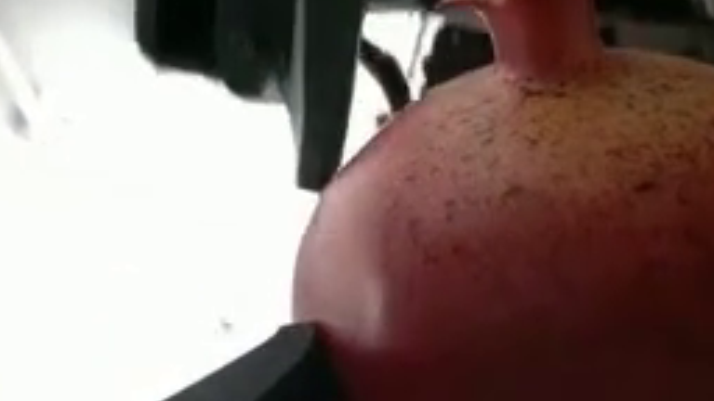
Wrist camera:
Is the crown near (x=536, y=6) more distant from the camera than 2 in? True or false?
True
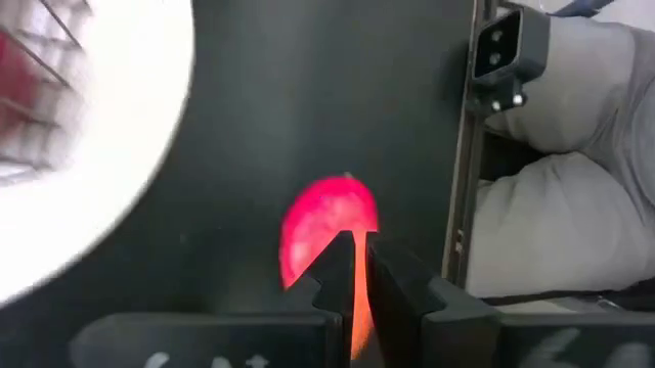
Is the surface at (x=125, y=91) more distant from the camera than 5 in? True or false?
True
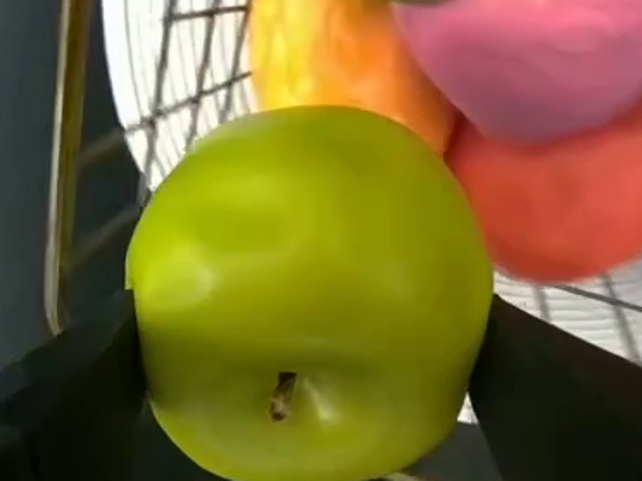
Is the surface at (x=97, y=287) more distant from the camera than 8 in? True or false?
True
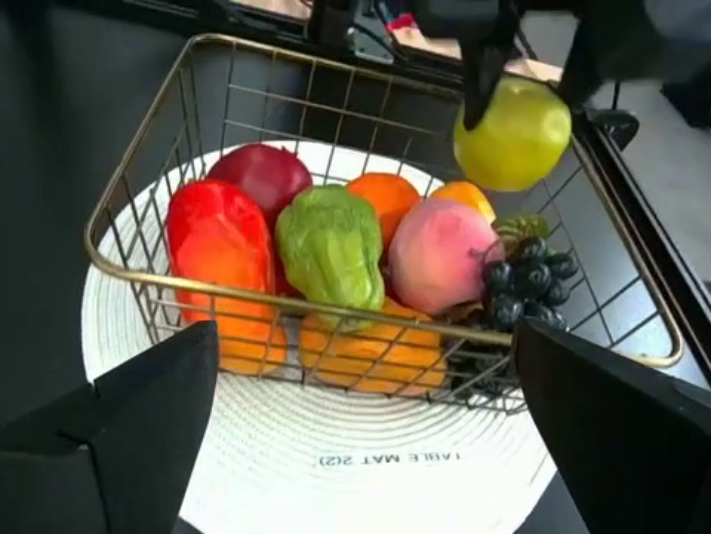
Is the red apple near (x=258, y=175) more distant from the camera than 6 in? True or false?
True
